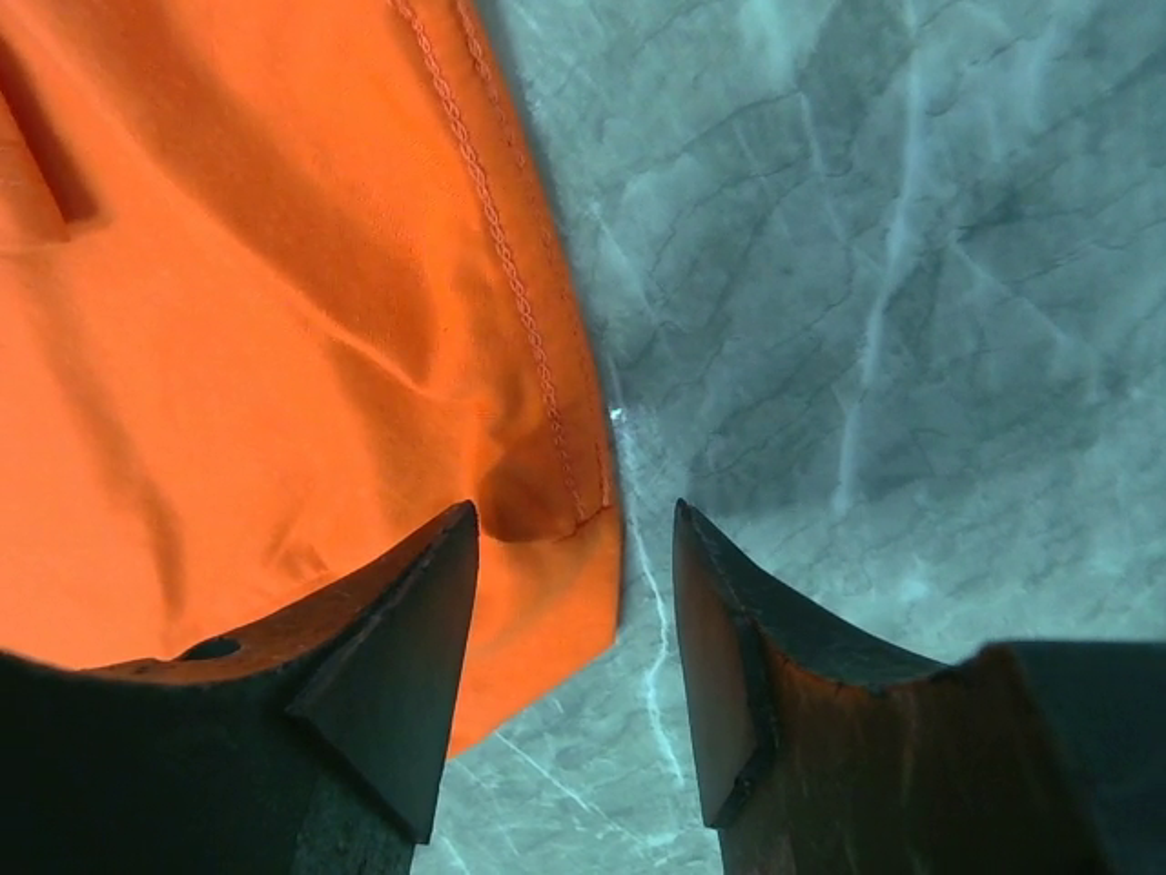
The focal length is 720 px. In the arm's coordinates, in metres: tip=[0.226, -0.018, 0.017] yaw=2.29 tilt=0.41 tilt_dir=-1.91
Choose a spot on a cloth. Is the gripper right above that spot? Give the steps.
Cloth: at (294, 336)
Going straight down, the gripper lands at: (575, 515)
Gap right in the image ≈ -0.060 m
Gap up in the image ≈ 0.034 m
Image right, in the arm's axes = (cos(yaw), sin(yaw)) = (cos(2.29), sin(2.29)) = (-0.659, 0.752)
Image up, in the arm's axes = (-sin(yaw), cos(yaw)) = (-0.752, -0.659)
Move = gap right × image right + gap up × image up = -0.060 × (-0.659, 0.752) + 0.034 × (-0.752, -0.659) = (0.014, -0.068) m
Target = tip + move = (0.226, -0.018) + (0.014, -0.068) = (0.240, -0.086) m
Length of the move = √(0.014² + (-0.068)²) = 0.069 m
Lined up (within 0.02 m)? 0.069 ≥ 0.02, so no
